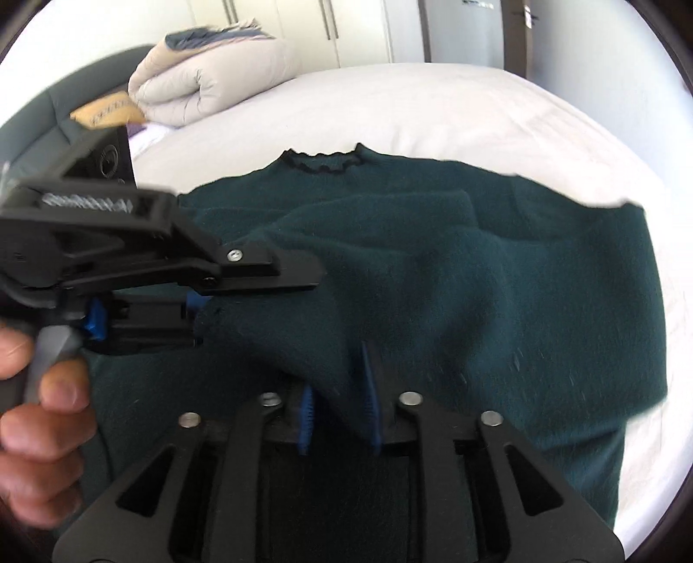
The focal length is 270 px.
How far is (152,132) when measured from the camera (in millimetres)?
753

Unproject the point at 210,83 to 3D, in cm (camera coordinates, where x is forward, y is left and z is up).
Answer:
(65.3, 44.4, 67.6)

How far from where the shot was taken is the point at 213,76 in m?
0.65

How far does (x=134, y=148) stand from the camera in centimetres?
68.0

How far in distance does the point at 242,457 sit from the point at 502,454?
0.217ft

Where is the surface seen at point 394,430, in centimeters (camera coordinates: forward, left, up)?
(6.9, -1.6, -4.4)

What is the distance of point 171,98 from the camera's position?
0.70 meters

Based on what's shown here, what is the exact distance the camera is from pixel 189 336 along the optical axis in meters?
0.10

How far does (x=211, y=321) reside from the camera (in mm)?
94

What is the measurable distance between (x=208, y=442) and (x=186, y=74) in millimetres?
1058

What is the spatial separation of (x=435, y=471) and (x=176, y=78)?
113.4cm

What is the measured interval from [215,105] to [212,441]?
1.01 m

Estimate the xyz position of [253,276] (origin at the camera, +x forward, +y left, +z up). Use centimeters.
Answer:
(10.4, 3.5, 0.2)

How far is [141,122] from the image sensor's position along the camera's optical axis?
78.0cm

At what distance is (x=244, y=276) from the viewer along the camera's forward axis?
10.3cm

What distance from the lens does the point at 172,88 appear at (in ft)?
2.17
